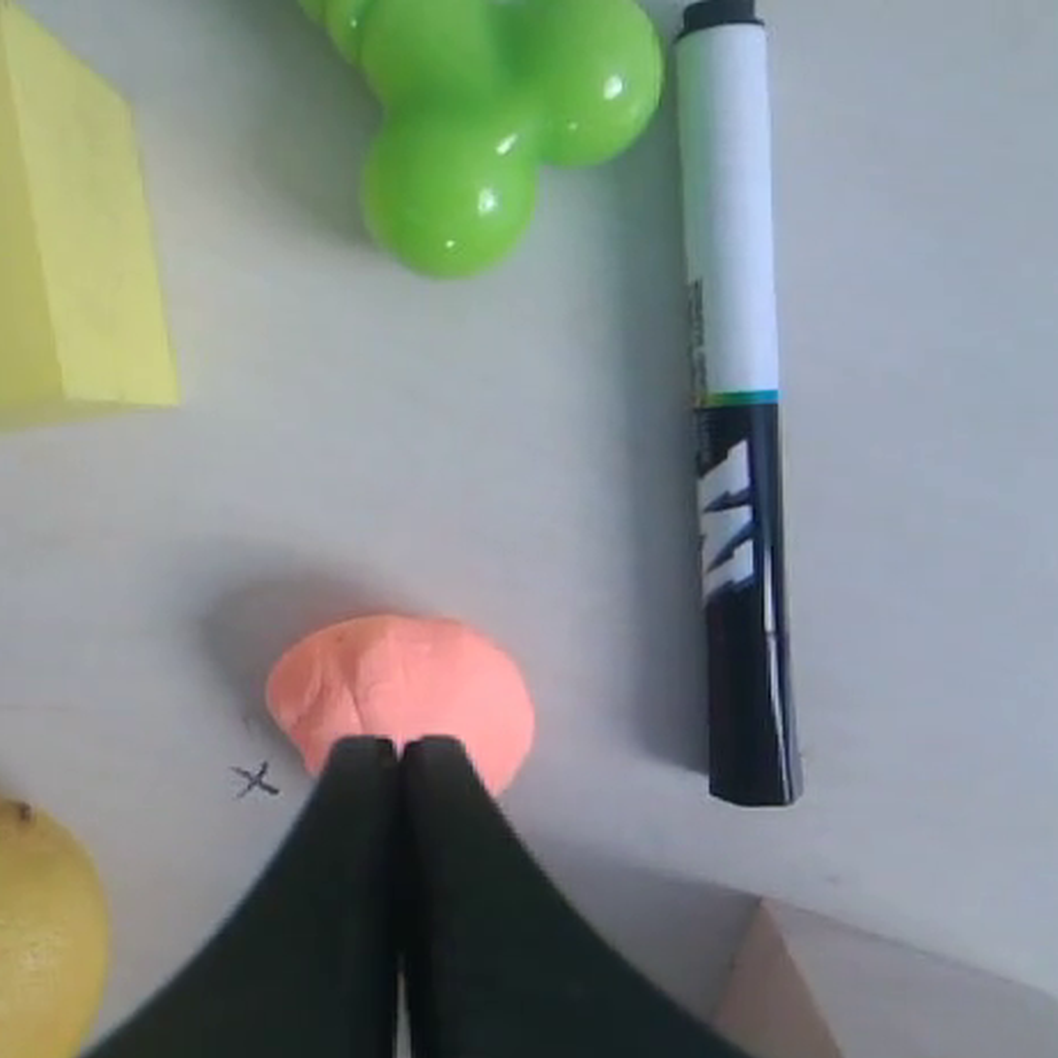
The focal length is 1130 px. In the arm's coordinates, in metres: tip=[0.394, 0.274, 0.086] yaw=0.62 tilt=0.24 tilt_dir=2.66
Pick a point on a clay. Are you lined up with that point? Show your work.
Clay: at (402, 682)
Where the gripper would land: (444, 621)
Gap right in the picture: about -0.007 m
Gap up in the picture: about -0.011 m
Picture right, in the arm's axes = (cos(yaw), sin(yaw)) = (cos(0.62), sin(0.62)) = (0.814, 0.581)
Picture up, in the arm's axes = (-sin(yaw), cos(yaw)) = (-0.581, 0.814)
Move = gap right * picture right + gap up * picture up = -0.007 * (0.814, 0.581) + (-0.011) * (-0.581, 0.814) = (0.001, -0.013) m
New position = tip + move = (0.394, 0.274) + (0.001, -0.013) = (0.395, 0.261) m
Length of the move = sqrt(0.001^2 + (-0.013)^2) = 0.013 m
Lined up (within 0.02 m)? 0.013 < 0.02, so yes
